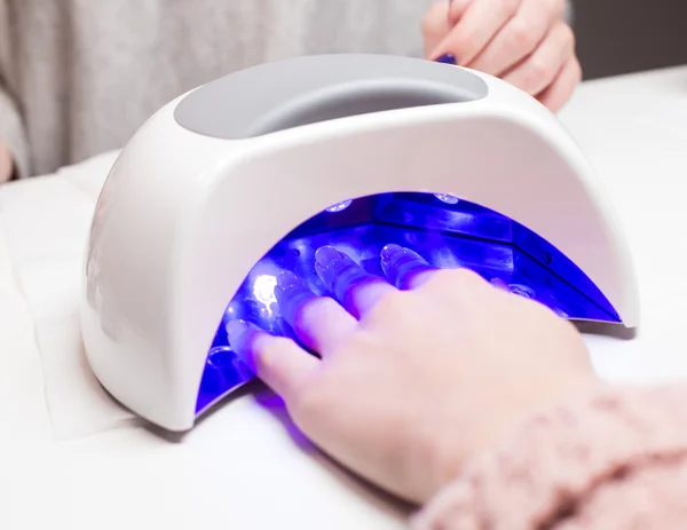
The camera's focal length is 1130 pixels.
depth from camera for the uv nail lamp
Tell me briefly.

Approximately 0.444 m.

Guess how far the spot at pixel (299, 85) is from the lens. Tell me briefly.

Depth: 0.444 m.

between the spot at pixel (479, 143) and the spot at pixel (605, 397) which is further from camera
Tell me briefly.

The spot at pixel (479, 143) is further.

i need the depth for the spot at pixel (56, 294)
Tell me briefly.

The camera is 0.530 m from the spot at pixel (56, 294).

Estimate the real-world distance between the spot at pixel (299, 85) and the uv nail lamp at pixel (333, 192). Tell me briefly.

It's about 0.045 m.

